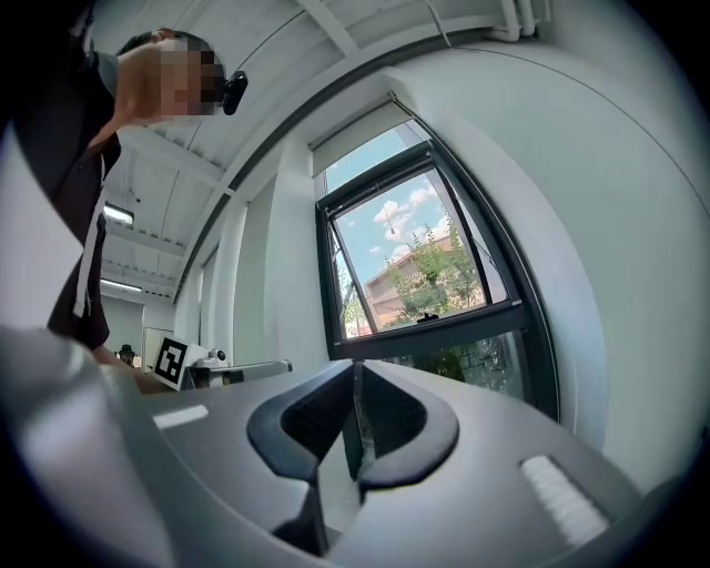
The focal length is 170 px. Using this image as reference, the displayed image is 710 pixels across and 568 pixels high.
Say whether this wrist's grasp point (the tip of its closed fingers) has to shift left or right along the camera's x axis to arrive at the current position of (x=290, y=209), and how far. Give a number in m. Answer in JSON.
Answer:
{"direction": "left", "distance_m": 0.330}

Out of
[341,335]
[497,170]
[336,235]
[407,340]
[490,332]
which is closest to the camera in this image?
[497,170]

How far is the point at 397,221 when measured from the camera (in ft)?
2.774

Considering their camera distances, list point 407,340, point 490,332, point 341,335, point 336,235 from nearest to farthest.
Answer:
point 490,332
point 407,340
point 341,335
point 336,235

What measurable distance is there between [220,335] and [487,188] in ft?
5.517

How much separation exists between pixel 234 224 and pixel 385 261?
1.450 metres

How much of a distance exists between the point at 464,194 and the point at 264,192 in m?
1.556

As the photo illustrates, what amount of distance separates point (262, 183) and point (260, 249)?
0.789 m

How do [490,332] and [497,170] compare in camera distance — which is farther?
[490,332]

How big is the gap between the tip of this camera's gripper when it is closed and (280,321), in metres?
0.508

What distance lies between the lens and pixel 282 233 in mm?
665

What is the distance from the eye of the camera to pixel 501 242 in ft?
1.414

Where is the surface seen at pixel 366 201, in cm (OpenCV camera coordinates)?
(4.2, -46.6, 91.4)

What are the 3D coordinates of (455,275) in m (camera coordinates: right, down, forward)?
(0.458, -0.030, 0.738)

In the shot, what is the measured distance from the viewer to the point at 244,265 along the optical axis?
115.8 cm

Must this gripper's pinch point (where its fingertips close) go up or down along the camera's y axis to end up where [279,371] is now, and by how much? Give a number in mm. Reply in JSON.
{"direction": "down", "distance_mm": 64}

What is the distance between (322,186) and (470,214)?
0.904 metres

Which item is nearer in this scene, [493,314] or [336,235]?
[493,314]

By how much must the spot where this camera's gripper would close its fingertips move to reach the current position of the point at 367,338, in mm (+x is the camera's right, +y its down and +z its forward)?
(39, 162, 510)

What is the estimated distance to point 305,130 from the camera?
3.247 ft

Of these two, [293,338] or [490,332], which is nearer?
[490,332]

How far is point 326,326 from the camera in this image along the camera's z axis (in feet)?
2.261

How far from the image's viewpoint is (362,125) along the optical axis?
88.4 cm

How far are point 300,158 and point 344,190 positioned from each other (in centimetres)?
48.6

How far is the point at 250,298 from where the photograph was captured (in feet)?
3.277

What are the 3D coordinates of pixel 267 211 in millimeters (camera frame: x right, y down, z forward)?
(-703, -545, 1144)

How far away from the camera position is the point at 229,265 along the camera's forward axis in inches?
46.96
